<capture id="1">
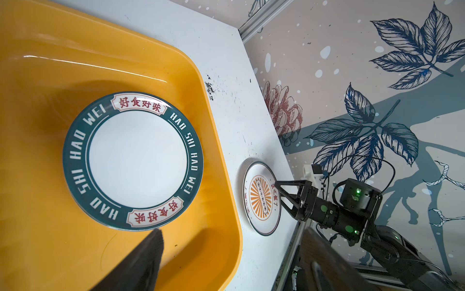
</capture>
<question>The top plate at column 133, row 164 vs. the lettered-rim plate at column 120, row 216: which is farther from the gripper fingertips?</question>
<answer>top plate</answer>
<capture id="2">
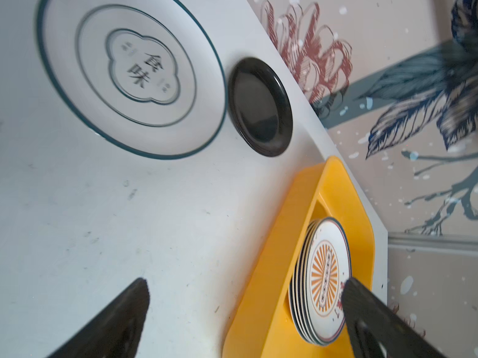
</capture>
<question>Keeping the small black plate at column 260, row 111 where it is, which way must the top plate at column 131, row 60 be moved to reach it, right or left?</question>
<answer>right</answer>
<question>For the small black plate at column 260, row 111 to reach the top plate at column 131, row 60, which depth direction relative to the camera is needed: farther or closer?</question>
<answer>closer</answer>
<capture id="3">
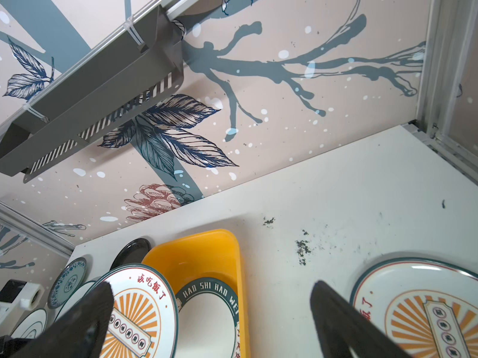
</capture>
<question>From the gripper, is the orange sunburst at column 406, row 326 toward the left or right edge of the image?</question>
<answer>right</answer>
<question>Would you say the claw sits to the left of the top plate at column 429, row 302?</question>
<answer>yep</answer>
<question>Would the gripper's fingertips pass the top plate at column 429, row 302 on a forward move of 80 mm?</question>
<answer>nope</answer>
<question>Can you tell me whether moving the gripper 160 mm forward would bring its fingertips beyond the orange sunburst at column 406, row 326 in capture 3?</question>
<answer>yep</answer>
